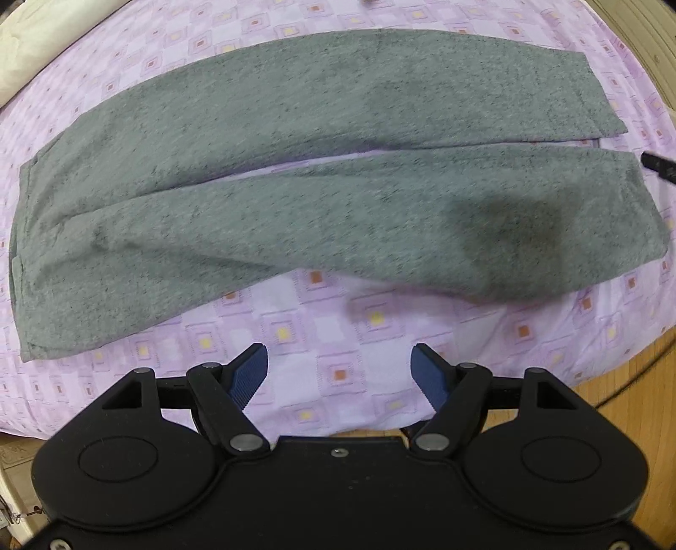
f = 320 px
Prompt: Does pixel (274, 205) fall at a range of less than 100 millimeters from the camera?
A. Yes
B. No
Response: B.

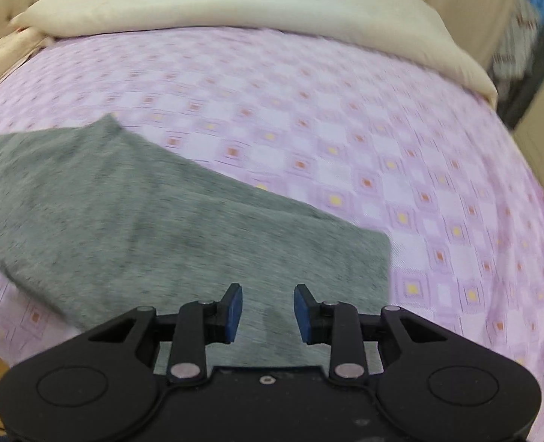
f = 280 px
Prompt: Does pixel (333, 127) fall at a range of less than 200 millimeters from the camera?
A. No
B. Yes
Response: A.

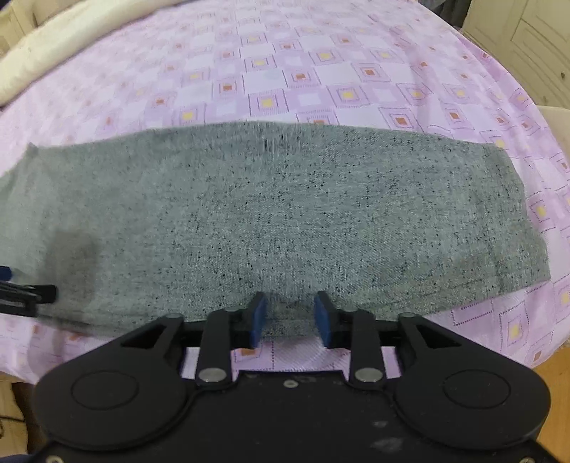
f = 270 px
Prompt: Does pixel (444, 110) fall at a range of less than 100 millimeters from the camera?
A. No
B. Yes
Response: A.

